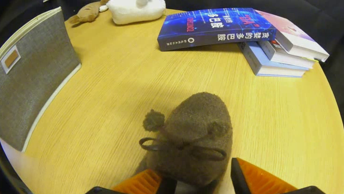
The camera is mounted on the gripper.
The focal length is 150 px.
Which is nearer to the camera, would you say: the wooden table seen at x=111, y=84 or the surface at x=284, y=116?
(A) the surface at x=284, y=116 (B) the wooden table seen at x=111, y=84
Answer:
(A)
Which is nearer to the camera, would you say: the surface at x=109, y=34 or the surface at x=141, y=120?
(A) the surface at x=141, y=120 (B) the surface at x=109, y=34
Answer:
(A)
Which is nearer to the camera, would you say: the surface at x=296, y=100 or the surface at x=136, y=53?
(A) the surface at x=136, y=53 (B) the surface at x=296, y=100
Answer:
(B)
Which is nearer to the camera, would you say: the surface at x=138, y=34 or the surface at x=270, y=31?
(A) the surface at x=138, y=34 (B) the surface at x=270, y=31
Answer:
(B)
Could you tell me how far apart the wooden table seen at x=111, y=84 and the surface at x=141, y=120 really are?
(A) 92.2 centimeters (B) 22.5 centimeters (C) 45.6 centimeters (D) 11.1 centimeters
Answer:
(D)
